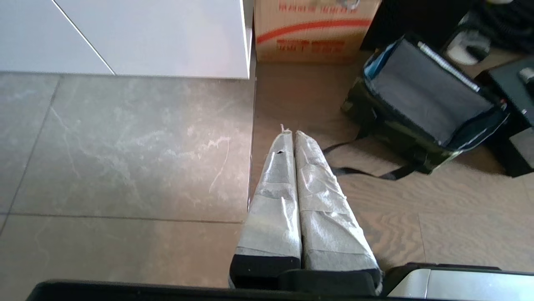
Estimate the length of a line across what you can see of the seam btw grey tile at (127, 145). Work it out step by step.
Physical span ≈ 61.5 cm
Edge pixels: (37, 142), (250, 150)
Span in pixels = √((250 − 37)² + (150 − 142)²) = 213 px
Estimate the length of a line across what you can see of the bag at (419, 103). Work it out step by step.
Physical span ≈ 29.4 cm
Edge pixels: (359, 139), (466, 76)
Span in pixels = √((466 − 359)² + (139 − 76)²) = 124 px
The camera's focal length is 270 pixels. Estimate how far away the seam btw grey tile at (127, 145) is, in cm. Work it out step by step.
Depth = focal length × physical span / span in pixels = 270 × 61.5 / 213 = 78.0 cm
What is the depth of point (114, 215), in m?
0.684
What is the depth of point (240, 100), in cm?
81.6
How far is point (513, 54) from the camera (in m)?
0.880
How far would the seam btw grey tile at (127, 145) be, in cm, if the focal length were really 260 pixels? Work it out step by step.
Depth = focal length × physical span / span in pixels = 260 × 61.5 / 213 = 75.1 cm
